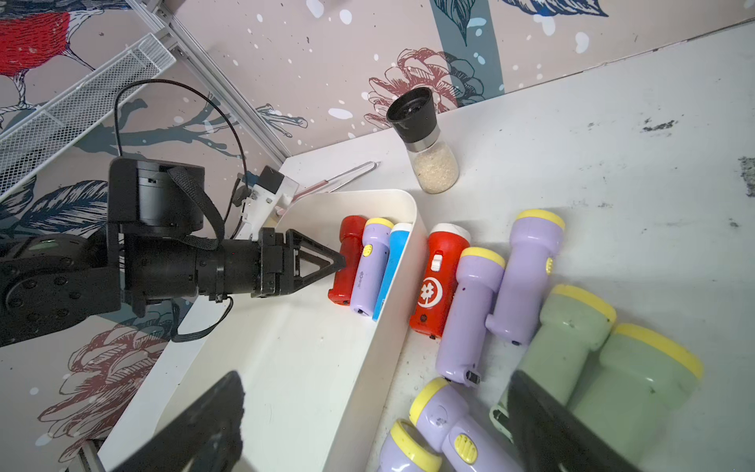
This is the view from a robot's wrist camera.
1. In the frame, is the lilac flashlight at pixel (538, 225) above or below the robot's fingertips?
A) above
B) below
A
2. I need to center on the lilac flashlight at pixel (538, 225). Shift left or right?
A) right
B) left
A
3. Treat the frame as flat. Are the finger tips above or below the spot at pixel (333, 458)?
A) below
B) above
B
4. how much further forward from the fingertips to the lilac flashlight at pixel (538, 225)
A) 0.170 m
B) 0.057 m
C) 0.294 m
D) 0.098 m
A
